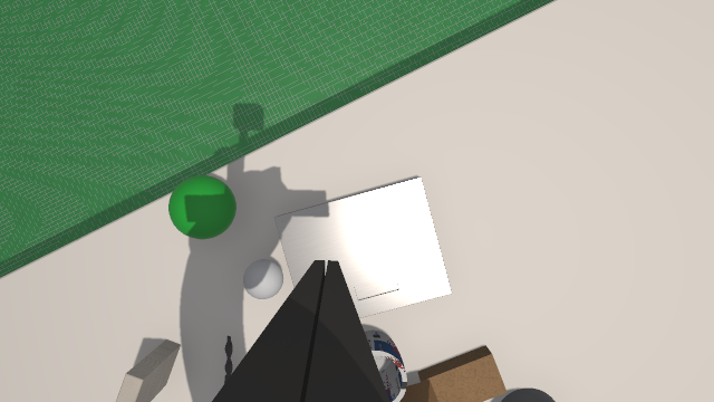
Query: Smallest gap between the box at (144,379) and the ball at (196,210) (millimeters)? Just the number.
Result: 131
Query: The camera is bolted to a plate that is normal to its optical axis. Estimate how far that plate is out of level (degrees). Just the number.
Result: 3
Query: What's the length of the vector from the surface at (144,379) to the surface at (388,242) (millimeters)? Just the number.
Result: 274
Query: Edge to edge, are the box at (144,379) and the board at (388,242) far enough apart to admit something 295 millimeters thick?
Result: No.
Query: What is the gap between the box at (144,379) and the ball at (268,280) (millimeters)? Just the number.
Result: 108
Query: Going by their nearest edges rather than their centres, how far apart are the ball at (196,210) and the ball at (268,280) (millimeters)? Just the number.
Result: 44
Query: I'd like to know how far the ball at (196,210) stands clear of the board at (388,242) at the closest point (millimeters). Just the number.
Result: 40
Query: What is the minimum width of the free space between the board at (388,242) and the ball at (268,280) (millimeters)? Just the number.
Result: 7
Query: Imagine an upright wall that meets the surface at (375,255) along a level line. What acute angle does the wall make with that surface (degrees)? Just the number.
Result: 90
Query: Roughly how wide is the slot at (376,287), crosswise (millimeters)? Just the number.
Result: 17
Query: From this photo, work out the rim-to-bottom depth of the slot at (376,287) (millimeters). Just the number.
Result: 3
